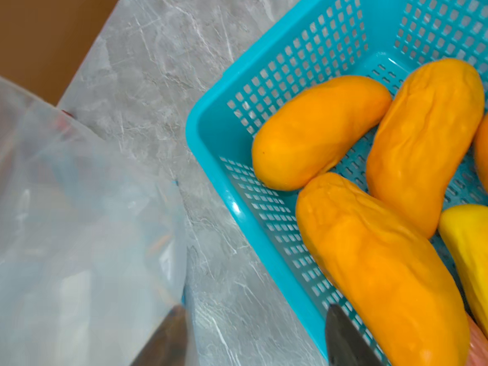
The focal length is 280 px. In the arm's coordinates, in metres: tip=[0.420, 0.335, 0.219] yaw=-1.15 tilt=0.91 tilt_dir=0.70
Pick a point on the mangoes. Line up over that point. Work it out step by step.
Mangoes: at (380, 275)
Going straight down, the gripper lands at: (307, 305)
Offset right in the image ≈ 0.045 m
Offset up in the image ≈ 0.017 m
Image right, in the arm's axes = (cos(yaw), sin(yaw)) = (cos(-1.15), sin(-1.15)) = (0.408, -0.913)
Image up, in the arm's axes = (-sin(yaw), cos(yaw)) = (0.913, 0.408)
Move = offset right × image right + offset up × image up = 0.045 × (0.408, -0.913) + 0.017 × (0.913, 0.408) = (0.034, -0.034) m
New position = tip + move = (0.420, 0.335) + (0.034, -0.034) = (0.454, 0.301) m
Distance to move = √(0.034² + (-0.034)²) = 0.048 m
Lined up already (within 0.02 m)? 0.048 ≥ 0.02, so no
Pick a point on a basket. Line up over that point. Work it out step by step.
Basket: at (298, 44)
Going straight down, the gripper lands at: (307, 305)
Offset right in the image ≈ 0.001 m
Offset up in the image ≈ 0.215 m
Image right, in the arm's axes = (cos(yaw), sin(yaw)) = (cos(-1.15), sin(-1.15)) = (0.408, -0.913)
Image up, in the arm's axes = (-sin(yaw), cos(yaw)) = (0.913, 0.408)
Move = offset right × image right + offset up × image up = 0.001 × (0.408, -0.913) + 0.215 × (0.913, 0.408) = (0.197, 0.087) m
New position = tip + move = (0.420, 0.335) + (0.197, 0.087) = (0.617, 0.422) m
Distance to move = √(0.197² + 0.087²) = 0.215 m
Lined up already (within 0.02 m)? 0.215 ≥ 0.02, so no
